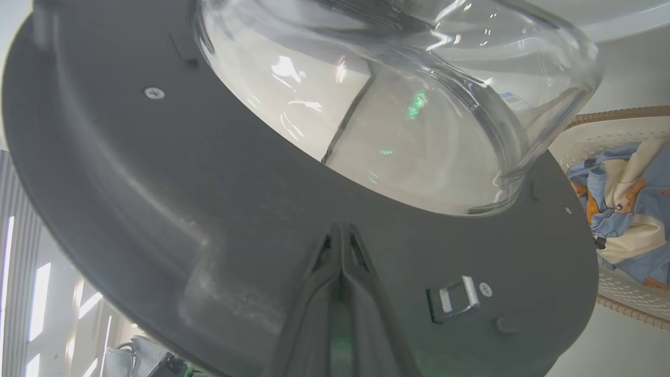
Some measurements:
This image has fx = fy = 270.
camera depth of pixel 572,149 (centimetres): 40
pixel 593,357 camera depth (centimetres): 37
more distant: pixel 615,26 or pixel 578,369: pixel 578,369
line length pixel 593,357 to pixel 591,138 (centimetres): 32
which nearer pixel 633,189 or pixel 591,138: pixel 633,189
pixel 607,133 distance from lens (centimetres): 36
